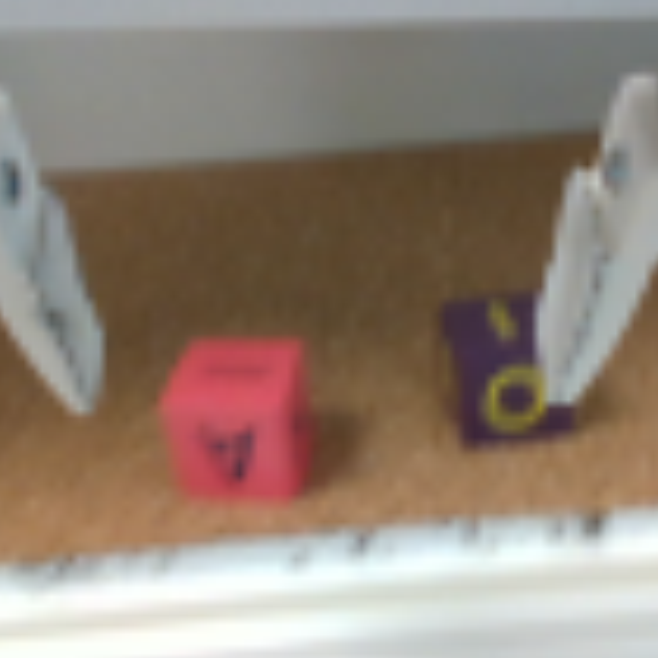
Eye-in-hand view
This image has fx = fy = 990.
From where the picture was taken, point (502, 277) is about 38.9 centimeters away.
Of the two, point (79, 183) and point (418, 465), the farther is point (79, 183).
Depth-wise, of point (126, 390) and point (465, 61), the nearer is point (126, 390).
